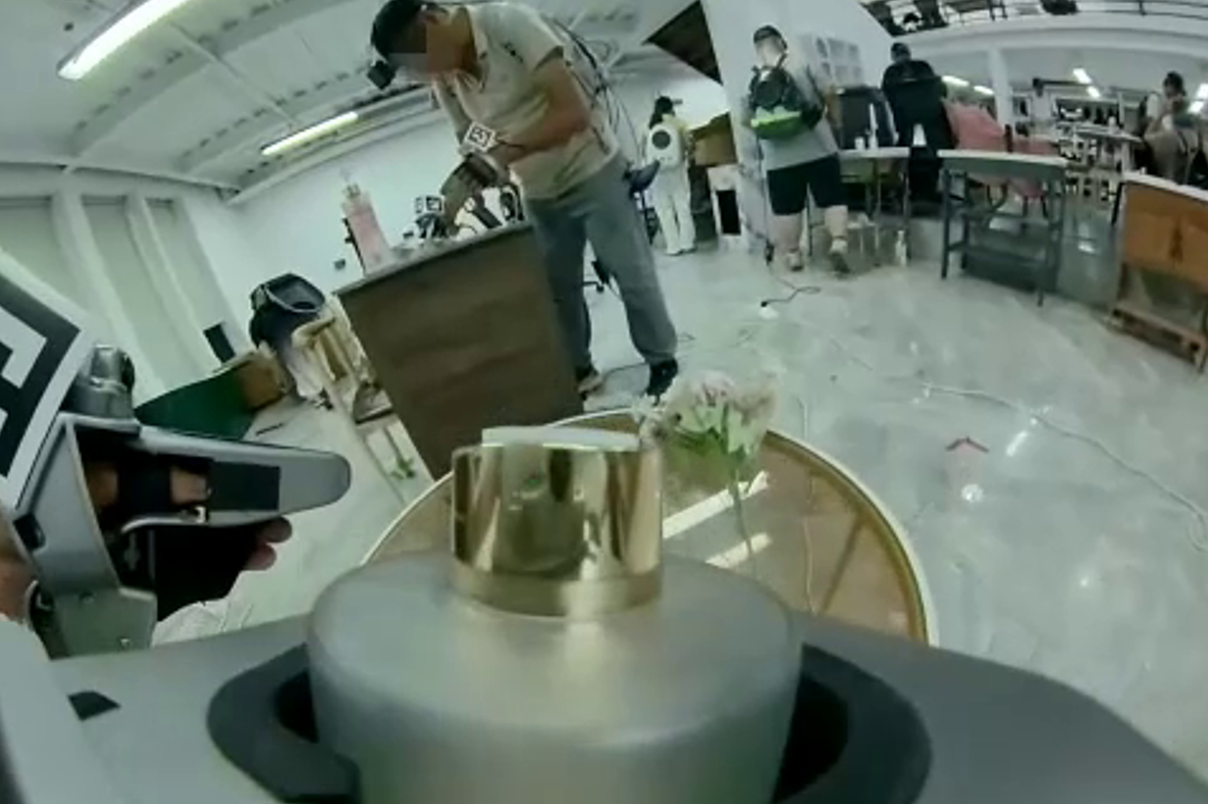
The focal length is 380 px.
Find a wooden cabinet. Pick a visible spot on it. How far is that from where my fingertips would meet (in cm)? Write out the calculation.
Where the fingertips would meet: at (533, 588), depth ≈ 10.7 cm
Wooden cabinet: at (478, 341), depth ≈ 90.9 cm
Forward = object depth - fingertip depth = 90.9 - 10.7 = 80.2 cm
Right of the fingertips ≈ -18.2 cm
Down from the fingertips ≈ -21.7 cm
Distance = √(forward² + right² + down²) = √(80.2² + (-18.2)² + (-21.7)²) = 85.1 cm
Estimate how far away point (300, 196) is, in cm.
420.7
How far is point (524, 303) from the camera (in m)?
0.904
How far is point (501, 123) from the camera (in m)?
1.008
